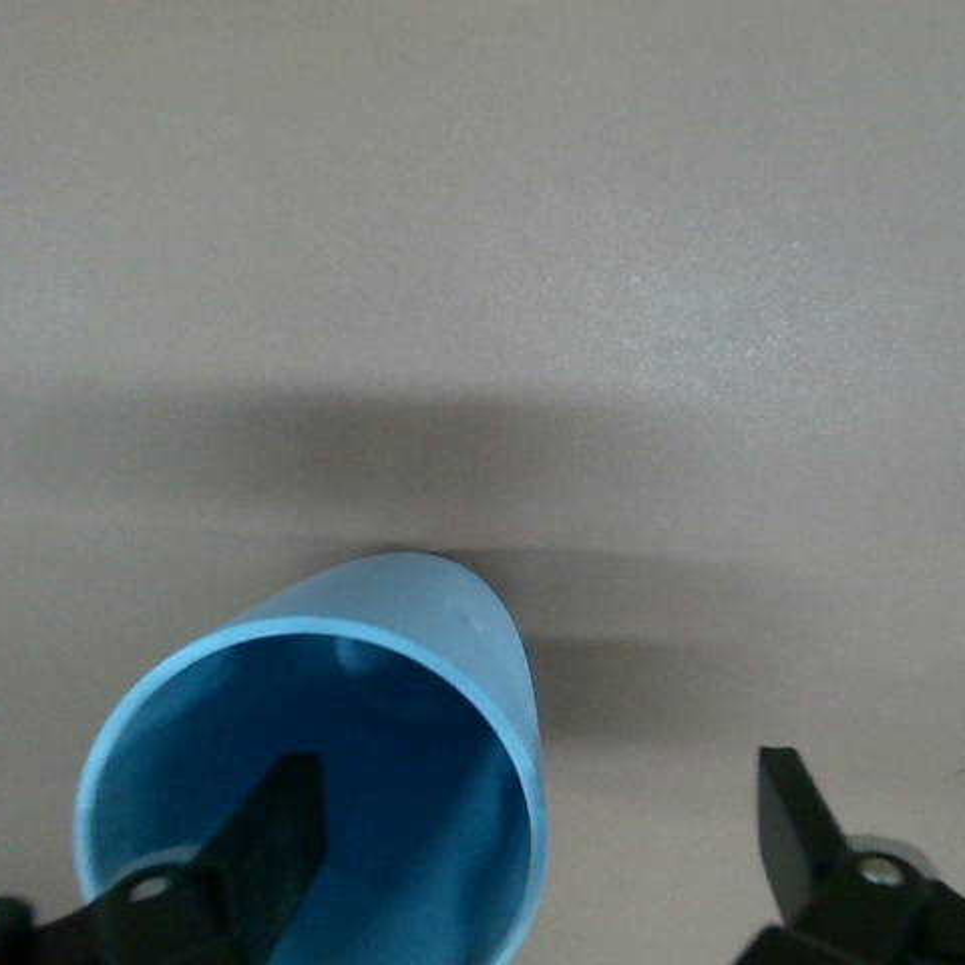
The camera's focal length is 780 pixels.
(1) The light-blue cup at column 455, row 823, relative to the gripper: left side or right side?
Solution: From what I can see, left.
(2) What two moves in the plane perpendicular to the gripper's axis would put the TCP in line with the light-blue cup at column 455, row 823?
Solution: The gripper should go 2.2 centimetres to the left and 2.6 centimetres down.
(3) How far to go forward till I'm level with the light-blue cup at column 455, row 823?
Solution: Still 2.3 centimetres.
